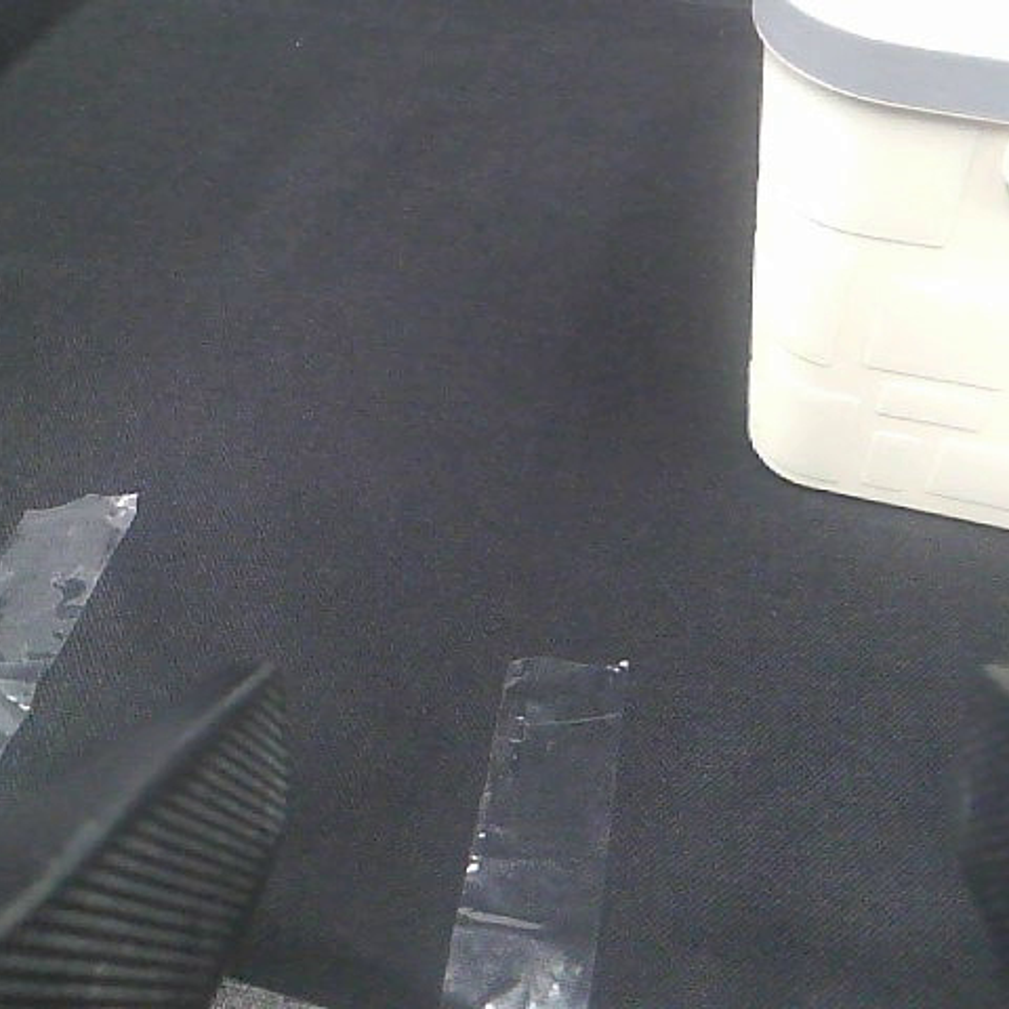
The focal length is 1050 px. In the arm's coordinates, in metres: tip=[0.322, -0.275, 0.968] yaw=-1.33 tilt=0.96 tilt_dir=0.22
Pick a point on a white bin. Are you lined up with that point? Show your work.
White bin: at (1001, 358)
Going straight down, the gripper lands: below the picture
Offset right in the picture: about 0.131 m
Offset up in the picture: about 0.176 m
Picture right, in the arm's axes = (cos(yaw), sin(yaw)) = (cos(-1.33), sin(-1.33)) = (0.238, -0.971)
Picture up, in the arm's axes = (-sin(yaw), cos(yaw)) = (0.971, 0.238)
Move = offset right * picture right + offset up * picture up = 0.131 * (0.238, -0.971) + 0.176 * (0.971, 0.238) = (0.202, -0.085) m
New position = tip + move = (0.322, -0.275) + (0.202, -0.085) = (0.524, -0.360) m
Length of the move = sqrt(0.202^2 + (-0.085)^2) = 0.219 m
Lined up (within 0.02 m)? 0.219 >= 0.02, so no
